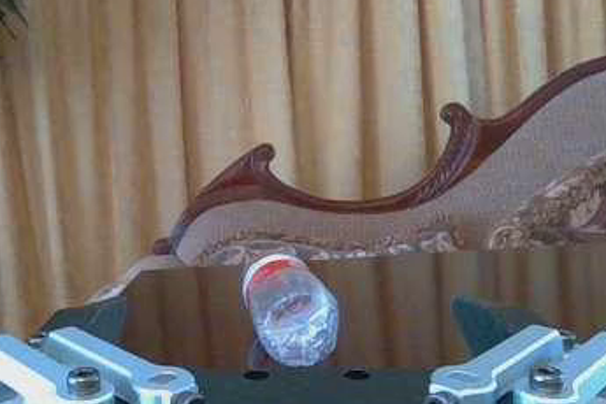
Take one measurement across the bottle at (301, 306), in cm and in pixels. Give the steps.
Physical size ≈ 6.4 cm
Opposite edges: (253, 324), (334, 295)
Size in pixels = √((334 - 253)² + (324 - 295)²) = 86 px
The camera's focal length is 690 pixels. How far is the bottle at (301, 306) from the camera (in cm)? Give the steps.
Distance = focal length · physical size / size in pixels = 690 · 6.4 / 86 = 51.3 cm
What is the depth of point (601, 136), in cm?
188.7
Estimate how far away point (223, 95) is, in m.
2.568
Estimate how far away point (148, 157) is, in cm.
259.1
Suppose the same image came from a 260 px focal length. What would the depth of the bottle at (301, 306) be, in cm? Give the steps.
Distance = focal length · physical size / size in pixels = 260 · 6.4 / 86 = 19.3 cm
